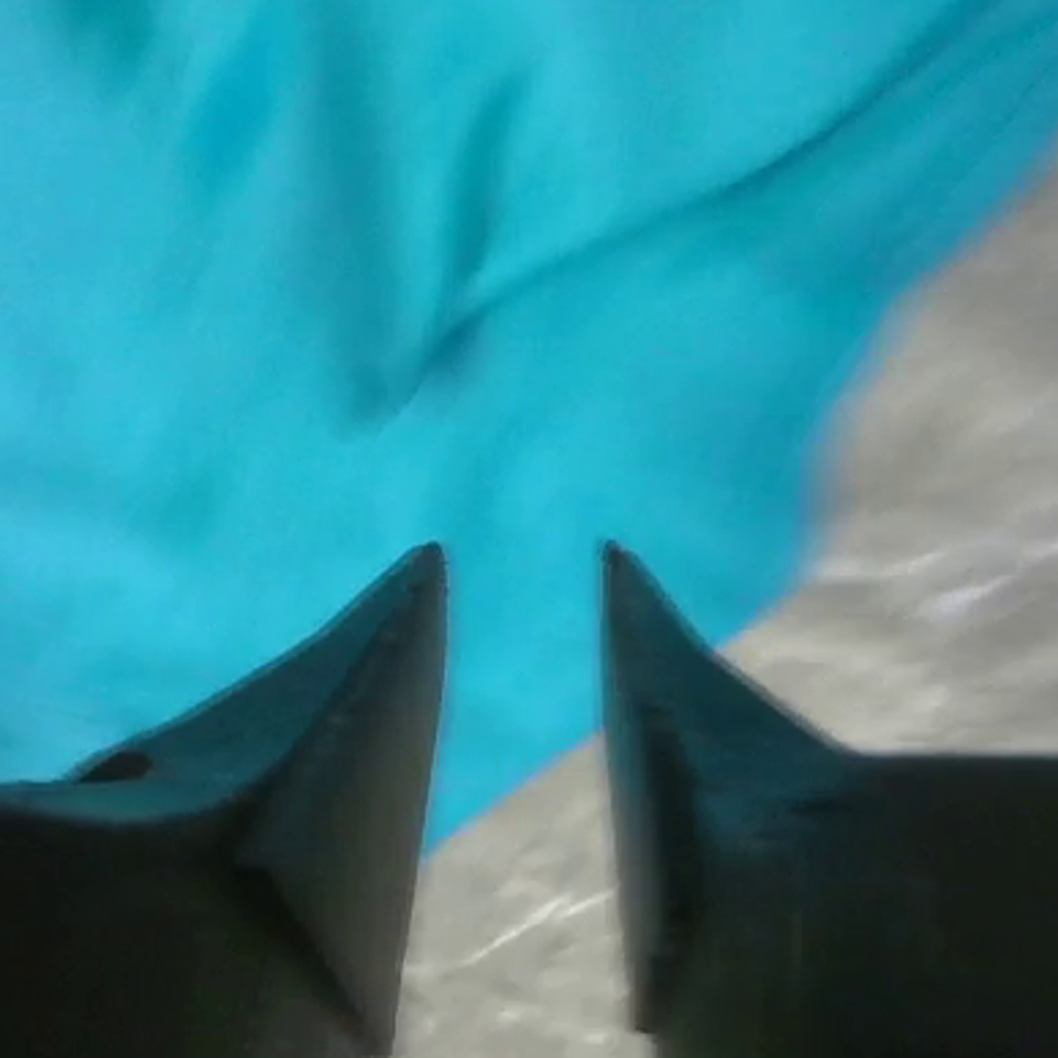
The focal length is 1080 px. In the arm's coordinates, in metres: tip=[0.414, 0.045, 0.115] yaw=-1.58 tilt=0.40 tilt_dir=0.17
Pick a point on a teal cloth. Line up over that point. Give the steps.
Teal cloth: at (205, 197)
Going straight down, the gripper lands at: (573, 306)
Offset right in the picture ≈ -0.080 m
Offset up in the picture ≈ 0.024 m
Picture right, in the arm's axes = (cos(yaw), sin(yaw)) = (cos(-1.58), sin(-1.58)) = (-0.009, -1.000)
Picture up, in the arm's axes = (-sin(yaw), cos(yaw)) = (1.000, -0.009)
Move = offset right · picture right + offset up · picture up = -0.080 · (-0.009, -1.000) + 0.024 · (1.000, -0.009) = (0.025, 0.080) m
New position = tip + move = (0.414, 0.045) + (0.025, 0.080) = (0.439, 0.125) m
Distance to move = √(0.025² + 0.080²) = 0.084 m
Lined up to begin with (within 0.02 m)? 0.084 ≥ 0.02, so no
